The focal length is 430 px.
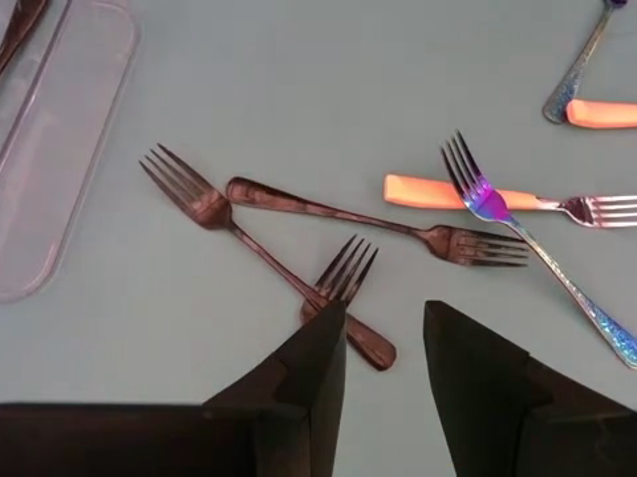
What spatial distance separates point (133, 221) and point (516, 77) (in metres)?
0.31

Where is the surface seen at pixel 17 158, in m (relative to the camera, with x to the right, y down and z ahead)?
(-0.202, -0.054, 0.299)

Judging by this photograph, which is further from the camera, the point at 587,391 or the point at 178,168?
the point at 178,168

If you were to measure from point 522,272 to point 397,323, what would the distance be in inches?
3.84

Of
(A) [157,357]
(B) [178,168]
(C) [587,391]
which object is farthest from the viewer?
(B) [178,168]

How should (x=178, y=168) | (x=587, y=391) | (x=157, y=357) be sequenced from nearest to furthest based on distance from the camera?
(x=587, y=391) → (x=157, y=357) → (x=178, y=168)

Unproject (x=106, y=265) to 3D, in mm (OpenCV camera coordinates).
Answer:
(-135, 18, 283)

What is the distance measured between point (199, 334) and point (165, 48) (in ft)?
0.70

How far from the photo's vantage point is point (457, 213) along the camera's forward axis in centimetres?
30.0

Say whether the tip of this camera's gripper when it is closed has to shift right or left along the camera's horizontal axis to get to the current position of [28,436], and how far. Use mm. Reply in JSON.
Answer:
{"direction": "left", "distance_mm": 41}

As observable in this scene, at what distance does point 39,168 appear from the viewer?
0.978 feet

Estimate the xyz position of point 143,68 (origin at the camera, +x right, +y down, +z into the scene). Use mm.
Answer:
(-128, -125, 324)

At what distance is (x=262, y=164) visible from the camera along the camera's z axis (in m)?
0.31

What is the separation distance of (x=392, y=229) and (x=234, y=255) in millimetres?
108

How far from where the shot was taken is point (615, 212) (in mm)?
306

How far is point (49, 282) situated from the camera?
278 mm

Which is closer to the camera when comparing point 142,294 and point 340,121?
point 142,294

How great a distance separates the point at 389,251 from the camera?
293 millimetres

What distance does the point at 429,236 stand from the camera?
0.963 feet

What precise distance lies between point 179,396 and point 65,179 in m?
0.16

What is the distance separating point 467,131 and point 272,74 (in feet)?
0.51

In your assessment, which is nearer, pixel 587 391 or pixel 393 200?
pixel 587 391

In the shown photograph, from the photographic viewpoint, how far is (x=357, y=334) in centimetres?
27.5

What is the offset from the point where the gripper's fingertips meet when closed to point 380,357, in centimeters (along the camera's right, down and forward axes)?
(2.3, 5.5, 16.2)

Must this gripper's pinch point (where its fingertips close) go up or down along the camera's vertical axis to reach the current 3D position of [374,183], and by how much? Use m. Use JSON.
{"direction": "up", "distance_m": 0.059}

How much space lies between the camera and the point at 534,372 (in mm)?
66

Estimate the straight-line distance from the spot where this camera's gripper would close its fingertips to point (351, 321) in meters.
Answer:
0.17
